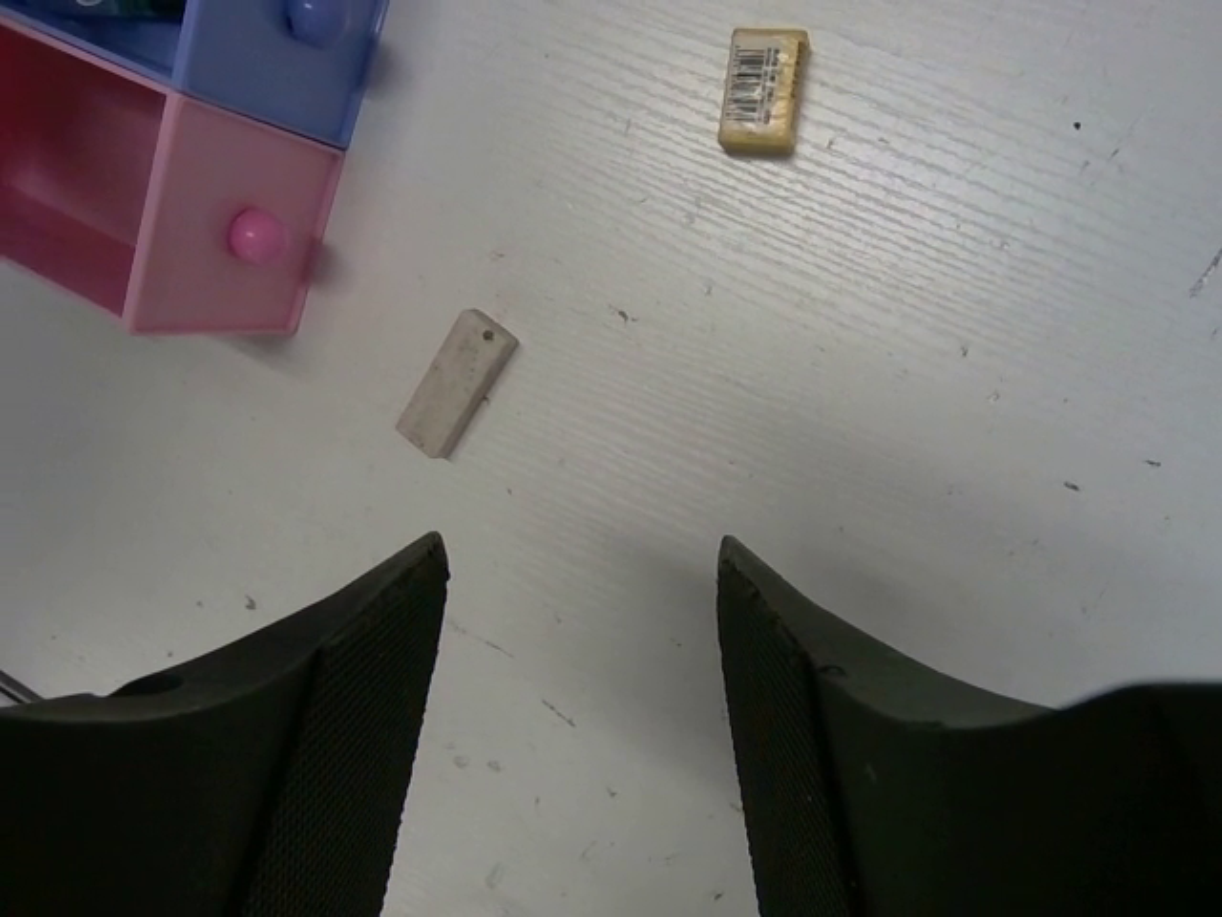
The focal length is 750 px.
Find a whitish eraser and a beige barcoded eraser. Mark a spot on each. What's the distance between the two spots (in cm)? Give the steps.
Whitish eraser: pixel (457, 383), depth ≈ 26.9 cm
Beige barcoded eraser: pixel (764, 90), depth ≈ 22.0 cm
Gap across the image ≈ 13.0 cm
Depth gap = 26.9 − 22.0 = 4.9 cm
Straight-line distance = √(gap across the image² + depth gap²) = √(13.0² + 4.9²) = 13.9 cm
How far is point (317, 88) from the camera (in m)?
0.254
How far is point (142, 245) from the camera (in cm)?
22.2
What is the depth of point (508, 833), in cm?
31.0
